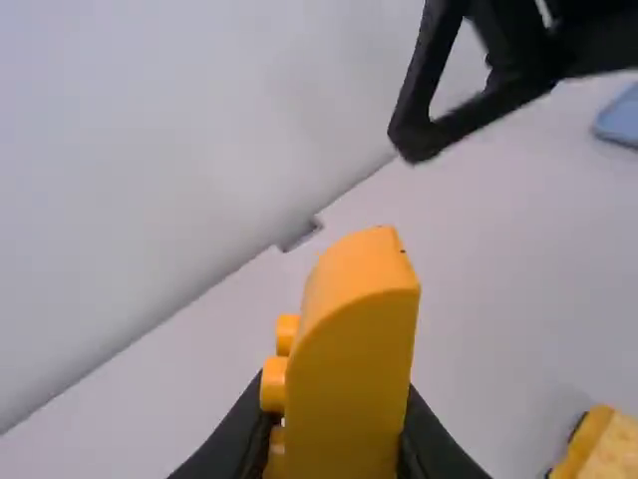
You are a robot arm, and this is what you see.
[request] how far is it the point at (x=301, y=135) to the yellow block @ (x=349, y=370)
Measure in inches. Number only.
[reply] 18.3
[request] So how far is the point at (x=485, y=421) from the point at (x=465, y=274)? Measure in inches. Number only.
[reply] 5.8
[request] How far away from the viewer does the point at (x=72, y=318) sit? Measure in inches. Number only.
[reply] 17.3
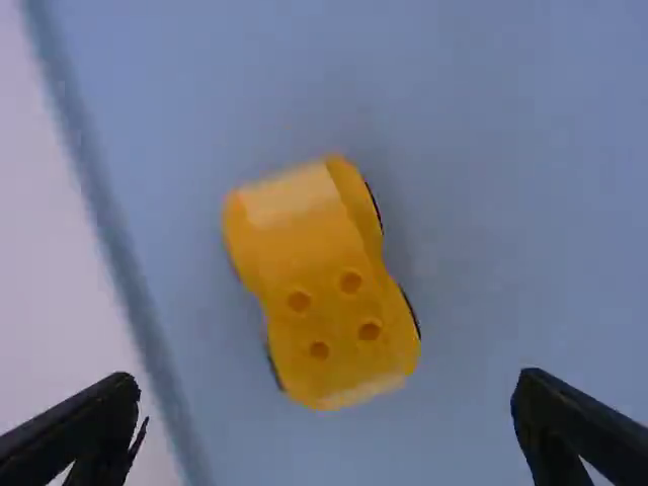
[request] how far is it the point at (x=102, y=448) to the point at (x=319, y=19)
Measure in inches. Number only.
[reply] 6.3
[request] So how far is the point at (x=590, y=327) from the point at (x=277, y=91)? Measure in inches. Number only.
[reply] 6.9
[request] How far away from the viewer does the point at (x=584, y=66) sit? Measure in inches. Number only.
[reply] 6.5
